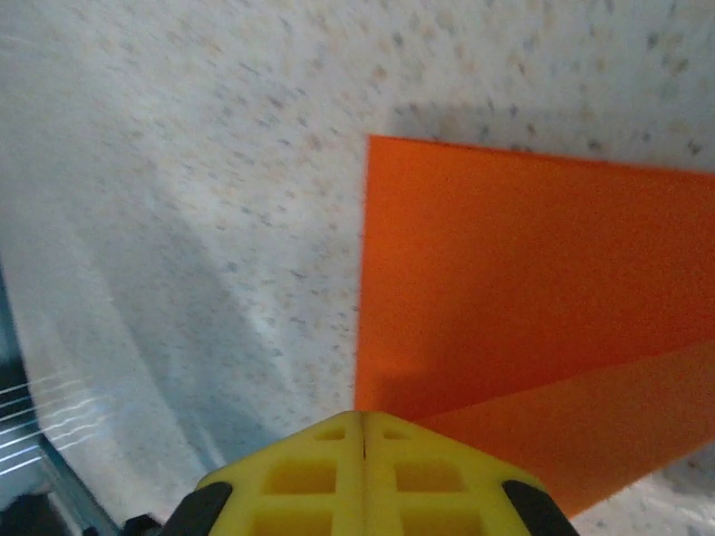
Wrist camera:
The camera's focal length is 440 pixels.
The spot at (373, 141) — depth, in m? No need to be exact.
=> It's about 0.11 meters away.
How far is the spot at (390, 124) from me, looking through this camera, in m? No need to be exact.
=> The depth is 0.11 meters.
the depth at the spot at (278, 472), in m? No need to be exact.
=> 0.07 meters.
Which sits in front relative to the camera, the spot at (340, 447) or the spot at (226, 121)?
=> The spot at (340, 447) is closest.
